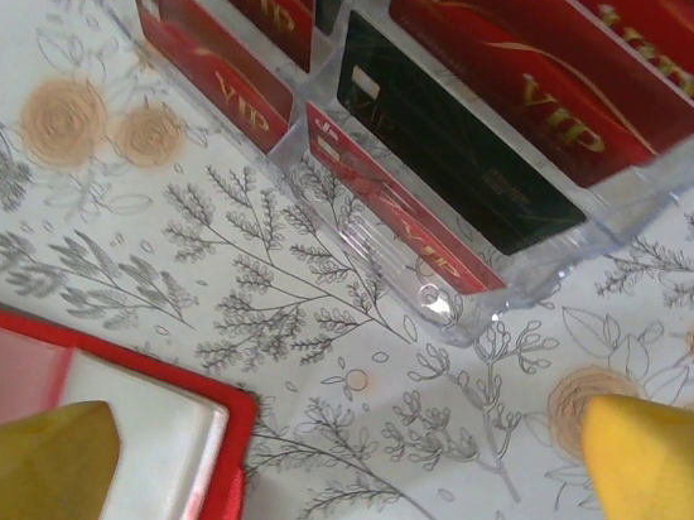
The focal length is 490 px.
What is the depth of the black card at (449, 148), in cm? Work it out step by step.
True size ≈ 8.4 cm
Edge pixels: (345, 55), (546, 236)
Size in the image = sqrt((546 - 345)^2 + (236 - 55)^2) = 270 px
Distance = focal length * true size / size in the image = 490 * 8.4 / 270 = 15.2 cm
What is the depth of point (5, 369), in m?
0.209
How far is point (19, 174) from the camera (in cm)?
22.2
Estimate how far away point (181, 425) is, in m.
0.209
